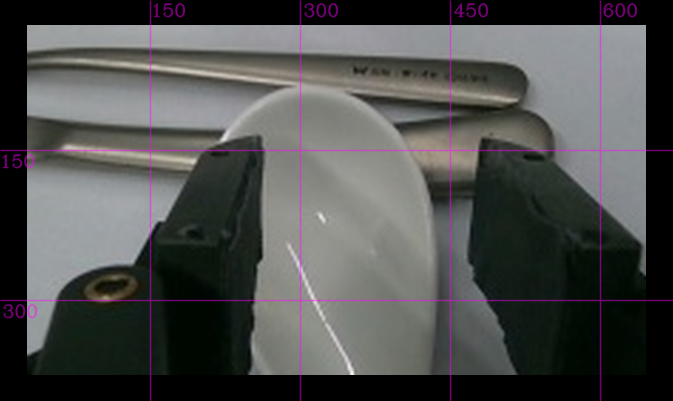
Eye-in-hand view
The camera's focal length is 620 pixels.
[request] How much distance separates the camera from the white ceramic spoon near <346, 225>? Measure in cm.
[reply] 10.7 cm
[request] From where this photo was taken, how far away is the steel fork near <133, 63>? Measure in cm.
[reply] 14.7 cm
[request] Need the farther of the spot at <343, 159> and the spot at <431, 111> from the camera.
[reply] The spot at <431, 111>
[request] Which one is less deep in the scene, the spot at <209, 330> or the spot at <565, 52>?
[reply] The spot at <209, 330>
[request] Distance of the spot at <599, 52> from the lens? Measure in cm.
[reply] 13.7 cm
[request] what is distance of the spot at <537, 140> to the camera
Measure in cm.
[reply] 12.8 cm
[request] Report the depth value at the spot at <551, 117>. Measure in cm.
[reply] 13.3 cm
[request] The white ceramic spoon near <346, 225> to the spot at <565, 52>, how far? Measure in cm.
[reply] 6.9 cm
